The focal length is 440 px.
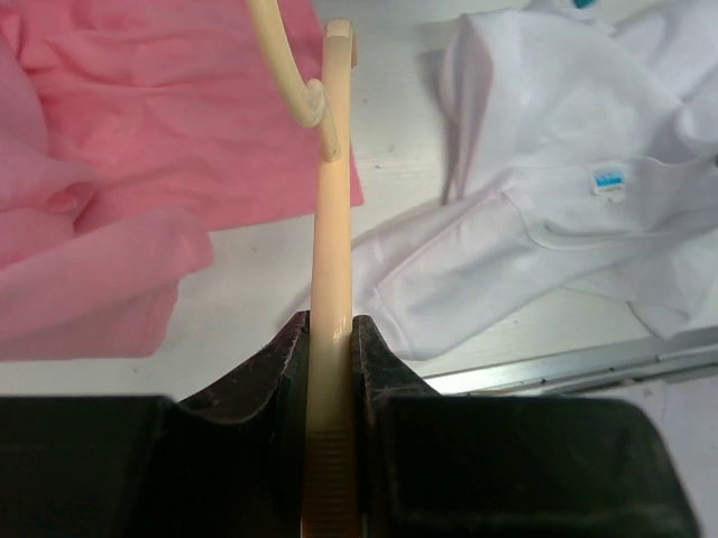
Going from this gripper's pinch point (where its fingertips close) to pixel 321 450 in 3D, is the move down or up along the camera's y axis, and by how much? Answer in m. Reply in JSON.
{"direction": "down", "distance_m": 0.027}

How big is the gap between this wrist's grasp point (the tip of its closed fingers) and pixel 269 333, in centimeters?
23.8

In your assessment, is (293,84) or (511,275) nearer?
(293,84)

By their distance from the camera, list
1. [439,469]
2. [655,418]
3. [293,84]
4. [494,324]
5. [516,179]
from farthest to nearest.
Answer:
1. [655,418]
2. [494,324]
3. [516,179]
4. [293,84]
5. [439,469]

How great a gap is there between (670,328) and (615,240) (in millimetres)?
111

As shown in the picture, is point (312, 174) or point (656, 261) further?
point (656, 261)

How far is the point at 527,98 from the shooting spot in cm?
34.1

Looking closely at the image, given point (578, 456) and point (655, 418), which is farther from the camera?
point (655, 418)

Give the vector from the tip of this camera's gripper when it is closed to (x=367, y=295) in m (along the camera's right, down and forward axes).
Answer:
(0.019, 0.001, 0.209)

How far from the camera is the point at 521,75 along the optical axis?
33.1 cm

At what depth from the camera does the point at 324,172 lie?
14.9cm

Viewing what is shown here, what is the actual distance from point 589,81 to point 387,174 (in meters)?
0.18

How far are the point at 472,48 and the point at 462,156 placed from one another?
80 mm

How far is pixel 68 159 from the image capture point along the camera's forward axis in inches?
12.96

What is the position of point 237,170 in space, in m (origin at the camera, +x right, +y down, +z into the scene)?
(-0.092, -0.083, 0.356)

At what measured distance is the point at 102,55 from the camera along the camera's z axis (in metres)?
0.33

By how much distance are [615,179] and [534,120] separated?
0.280ft

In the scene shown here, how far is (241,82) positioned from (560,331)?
355 millimetres

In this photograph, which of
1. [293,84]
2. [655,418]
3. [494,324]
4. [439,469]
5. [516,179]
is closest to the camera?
[439,469]

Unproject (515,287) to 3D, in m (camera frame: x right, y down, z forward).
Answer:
(0.143, 0.012, 0.382)

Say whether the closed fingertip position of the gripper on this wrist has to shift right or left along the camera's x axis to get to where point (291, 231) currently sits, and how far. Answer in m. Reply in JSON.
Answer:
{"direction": "left", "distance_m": 0.045}

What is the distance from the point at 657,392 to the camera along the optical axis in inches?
16.72

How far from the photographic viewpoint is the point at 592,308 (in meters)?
0.41

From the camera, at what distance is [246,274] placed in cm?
36.9

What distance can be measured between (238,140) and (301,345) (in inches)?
11.12

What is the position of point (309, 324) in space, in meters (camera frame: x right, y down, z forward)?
(-0.012, 0.015, 0.131)

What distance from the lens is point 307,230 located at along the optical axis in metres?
0.37
